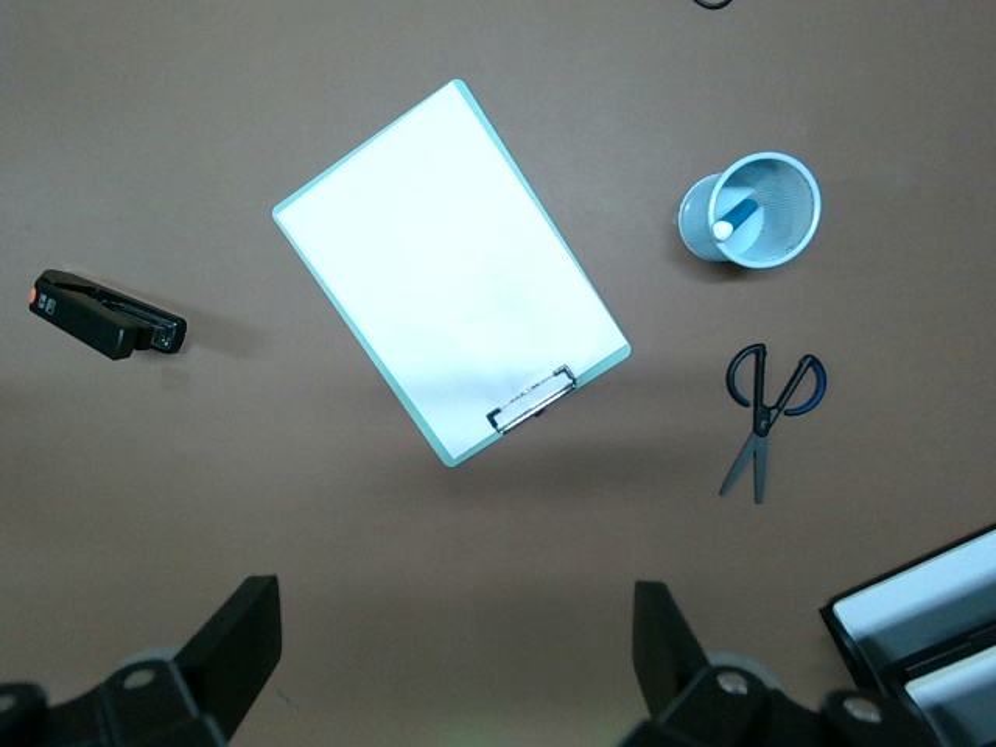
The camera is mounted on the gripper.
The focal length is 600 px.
[INFO] the white clipboard seen at x=427, y=237 width estimate (m): 0.222
[INFO] distance the white clipboard seen at x=427, y=237 to the scissors seen at x=766, y=413 (m): 0.377
